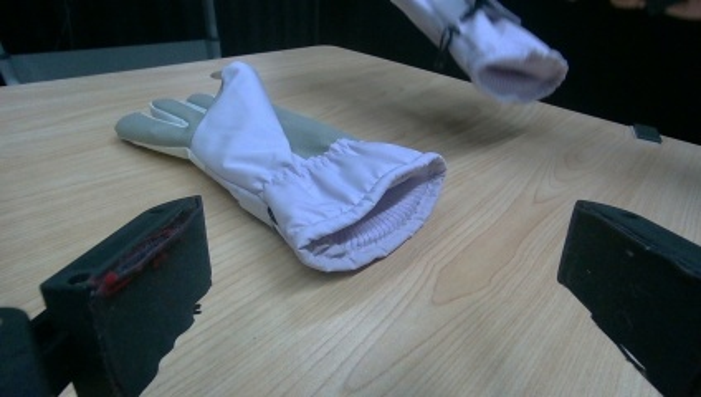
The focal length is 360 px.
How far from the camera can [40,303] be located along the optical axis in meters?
0.154

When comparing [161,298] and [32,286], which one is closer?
[161,298]

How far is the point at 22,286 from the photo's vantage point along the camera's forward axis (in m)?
0.161

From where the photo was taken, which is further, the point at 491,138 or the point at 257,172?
the point at 491,138

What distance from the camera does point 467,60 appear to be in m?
0.291

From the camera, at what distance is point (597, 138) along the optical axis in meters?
0.354

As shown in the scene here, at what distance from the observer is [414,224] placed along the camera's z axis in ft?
0.685

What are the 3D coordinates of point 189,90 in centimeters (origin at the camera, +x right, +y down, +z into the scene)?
(-18.2, -12.2, 40.2)

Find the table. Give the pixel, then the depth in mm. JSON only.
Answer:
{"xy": [493, 197], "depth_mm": 251}

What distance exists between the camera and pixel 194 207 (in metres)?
0.082

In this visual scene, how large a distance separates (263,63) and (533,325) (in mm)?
483

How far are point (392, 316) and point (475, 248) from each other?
7.2cm

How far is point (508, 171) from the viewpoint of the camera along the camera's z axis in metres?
0.287

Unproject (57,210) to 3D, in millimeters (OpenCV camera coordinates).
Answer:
(-171, 7, 208)

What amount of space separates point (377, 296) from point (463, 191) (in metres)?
0.122

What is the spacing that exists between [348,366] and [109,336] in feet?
0.334

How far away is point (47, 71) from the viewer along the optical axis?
1.290m

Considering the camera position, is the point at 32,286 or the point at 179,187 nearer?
the point at 32,286
